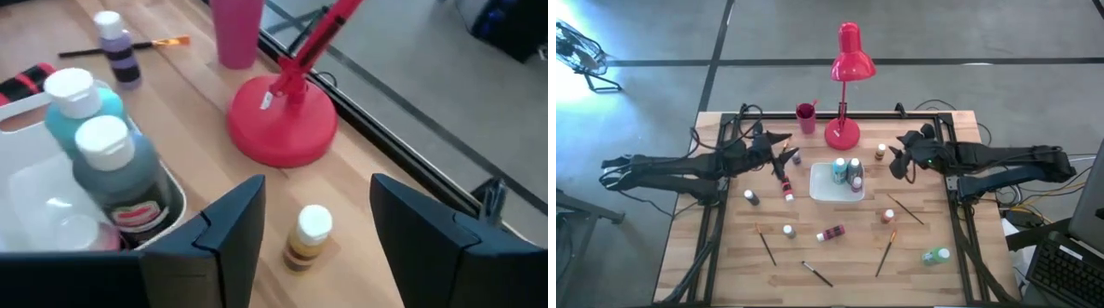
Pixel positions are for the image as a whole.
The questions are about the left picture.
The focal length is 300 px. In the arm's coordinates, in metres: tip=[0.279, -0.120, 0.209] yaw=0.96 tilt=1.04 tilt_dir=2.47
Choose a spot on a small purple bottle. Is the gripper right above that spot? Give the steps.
Small purple bottle: at (117, 49)
Where the gripper would land: (284, 307)
Gap right in the image ≈ -0.216 m
Gap up in the image ≈ 0.260 m
Image right, in the arm's axes = (cos(yaw), sin(yaw)) = (cos(0.96), sin(0.96)) = (0.574, 0.819)
Image up, in the arm's axes = (-sin(yaw), cos(yaw)) = (-0.819, 0.574)
Move = gap right × image right + gap up × image up = -0.216 × (0.574, 0.819) + 0.260 × (-0.819, 0.574) = (-0.337, -0.028) m
Target = tip + move = (0.279, -0.120) + (-0.337, -0.028) = (-0.058, -0.148) m
Length of the move = √((-0.337)² + (-0.028)²) = 0.338 m
Lined up (within 0.02 m)? 0.338 ≥ 0.02, so no
